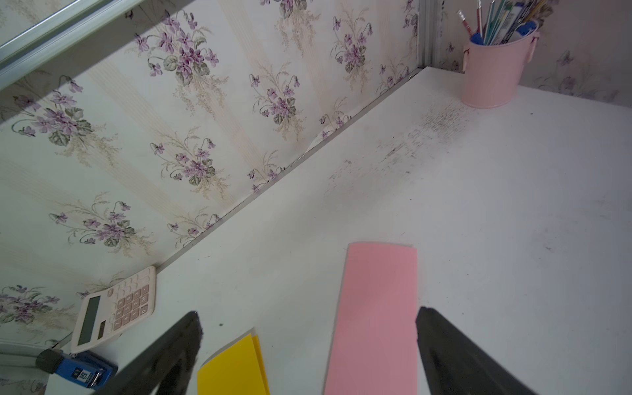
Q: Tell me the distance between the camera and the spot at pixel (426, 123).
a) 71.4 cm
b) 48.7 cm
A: b)
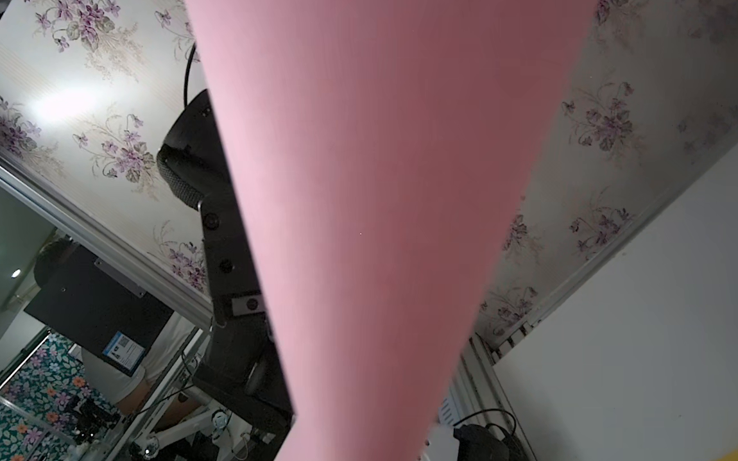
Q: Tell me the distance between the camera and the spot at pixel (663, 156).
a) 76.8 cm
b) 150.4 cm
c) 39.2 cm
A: a)
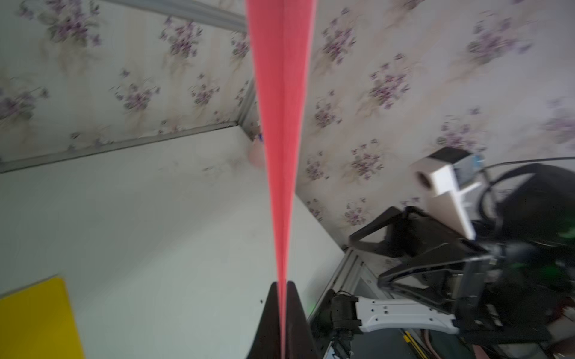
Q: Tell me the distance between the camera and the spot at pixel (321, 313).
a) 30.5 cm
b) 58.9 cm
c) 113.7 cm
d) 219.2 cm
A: b)
